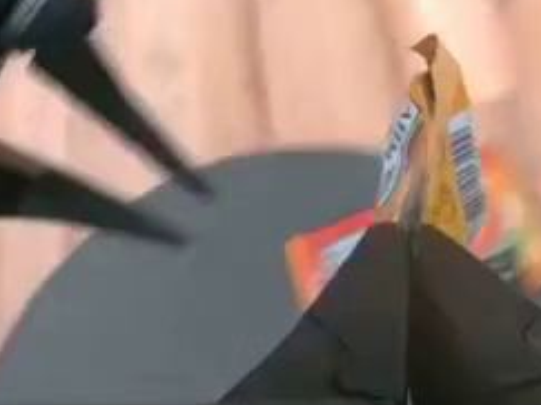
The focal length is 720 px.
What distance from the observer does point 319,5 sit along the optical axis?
42.0 centimetres

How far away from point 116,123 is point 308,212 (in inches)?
6.78

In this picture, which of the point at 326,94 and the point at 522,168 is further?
the point at 326,94

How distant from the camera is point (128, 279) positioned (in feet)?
1.363

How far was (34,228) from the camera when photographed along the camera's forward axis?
1.496 ft

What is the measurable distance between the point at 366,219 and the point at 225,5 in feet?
0.572

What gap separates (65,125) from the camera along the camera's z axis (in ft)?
1.544

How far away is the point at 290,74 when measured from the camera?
1.359 feet

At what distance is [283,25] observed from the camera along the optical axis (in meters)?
0.426

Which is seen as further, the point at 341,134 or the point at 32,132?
the point at 32,132

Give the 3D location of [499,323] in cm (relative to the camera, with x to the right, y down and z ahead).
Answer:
(2.3, 1.2, 7.2)

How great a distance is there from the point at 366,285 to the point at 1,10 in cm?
16.2

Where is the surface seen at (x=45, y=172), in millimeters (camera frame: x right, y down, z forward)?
(-66, -9, 221)

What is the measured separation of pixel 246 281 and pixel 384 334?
31.6 centimetres

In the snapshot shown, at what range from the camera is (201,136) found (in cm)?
42.6

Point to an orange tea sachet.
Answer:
[433,141]

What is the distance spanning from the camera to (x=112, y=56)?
474 millimetres

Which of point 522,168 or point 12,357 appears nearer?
point 522,168
